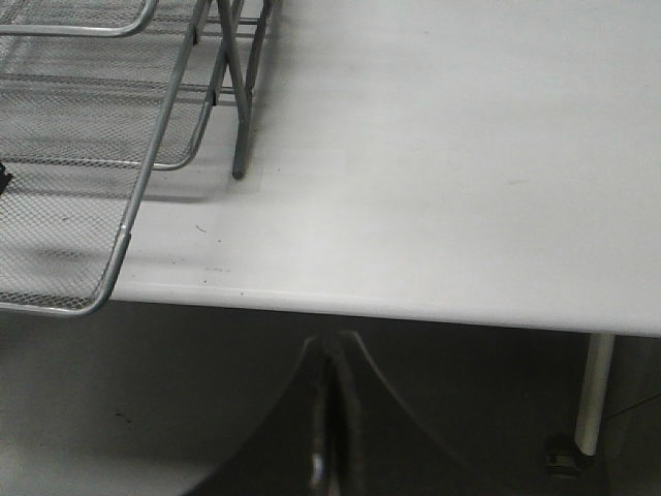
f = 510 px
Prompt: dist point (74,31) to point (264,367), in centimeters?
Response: 77.6 centimeters

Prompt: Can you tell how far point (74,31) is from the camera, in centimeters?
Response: 31.6 centimeters

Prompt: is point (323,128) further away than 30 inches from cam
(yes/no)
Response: No

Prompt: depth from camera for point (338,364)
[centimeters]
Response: 9.7 centimeters

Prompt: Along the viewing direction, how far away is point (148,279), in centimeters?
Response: 41.0 centimeters

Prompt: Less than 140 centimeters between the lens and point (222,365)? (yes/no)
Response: Yes

